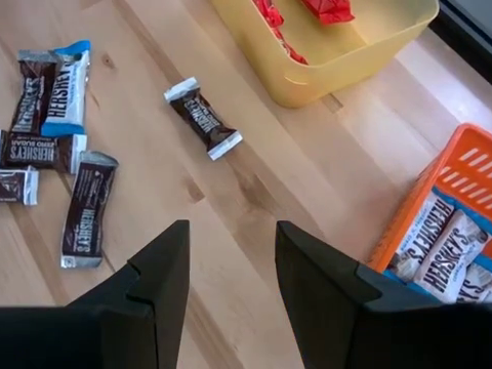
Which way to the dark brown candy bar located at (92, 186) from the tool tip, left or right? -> left
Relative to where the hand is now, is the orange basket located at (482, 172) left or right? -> right
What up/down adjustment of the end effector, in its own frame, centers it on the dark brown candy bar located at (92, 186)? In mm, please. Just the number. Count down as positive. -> 35
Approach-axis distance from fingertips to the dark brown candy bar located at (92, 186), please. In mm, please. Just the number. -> 138
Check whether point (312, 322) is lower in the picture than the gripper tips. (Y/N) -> Y
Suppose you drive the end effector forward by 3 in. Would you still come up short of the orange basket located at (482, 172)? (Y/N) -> Y
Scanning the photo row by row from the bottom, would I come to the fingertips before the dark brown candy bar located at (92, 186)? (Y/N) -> Y
